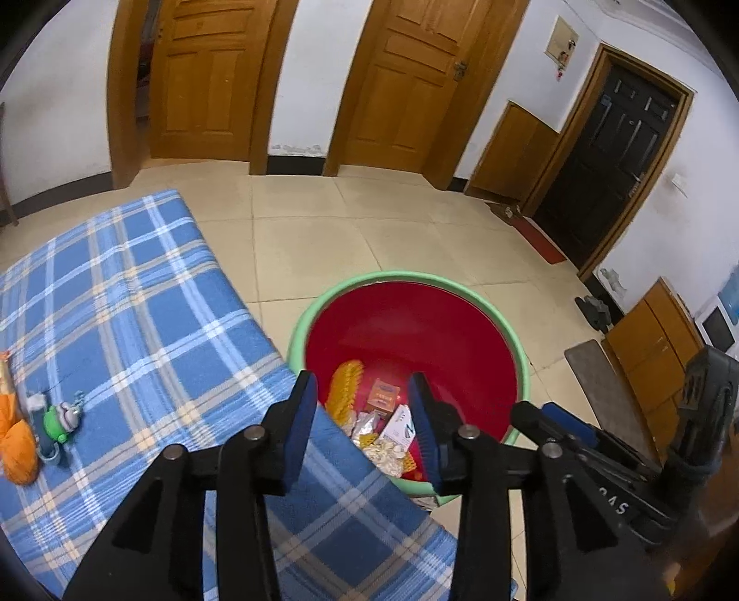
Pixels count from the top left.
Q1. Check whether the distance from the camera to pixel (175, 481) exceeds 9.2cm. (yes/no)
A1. No

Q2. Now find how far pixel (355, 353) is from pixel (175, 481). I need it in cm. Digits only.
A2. 35.5

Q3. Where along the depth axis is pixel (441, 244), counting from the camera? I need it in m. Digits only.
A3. 1.439

